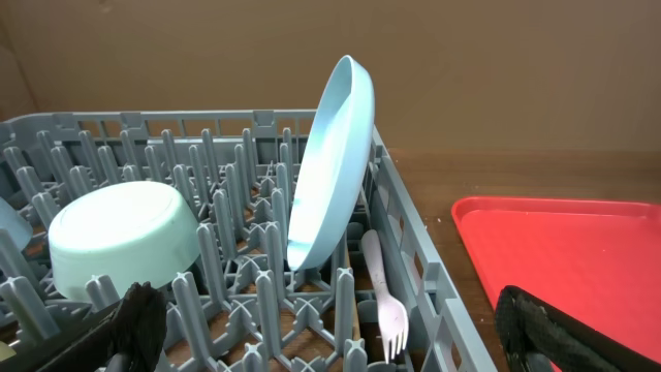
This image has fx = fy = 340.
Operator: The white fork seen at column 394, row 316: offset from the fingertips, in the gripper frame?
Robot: right 4.7 centimetres, down 12.1 centimetres and forward 10.8 centimetres
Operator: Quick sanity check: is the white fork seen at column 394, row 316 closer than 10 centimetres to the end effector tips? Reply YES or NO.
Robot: NO
